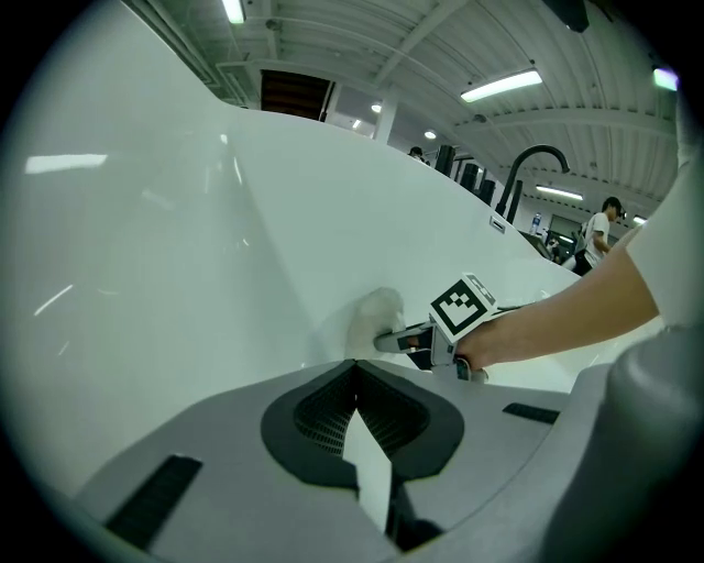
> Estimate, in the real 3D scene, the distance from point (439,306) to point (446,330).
1.2 inches
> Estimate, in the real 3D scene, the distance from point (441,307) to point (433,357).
2.6 inches
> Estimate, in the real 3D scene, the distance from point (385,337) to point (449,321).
4.4 inches
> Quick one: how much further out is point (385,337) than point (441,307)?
2.8 inches
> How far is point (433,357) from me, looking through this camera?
7.4 inches
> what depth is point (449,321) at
6.8 inches
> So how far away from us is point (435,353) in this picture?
7.4 inches
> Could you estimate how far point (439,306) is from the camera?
7.5 inches
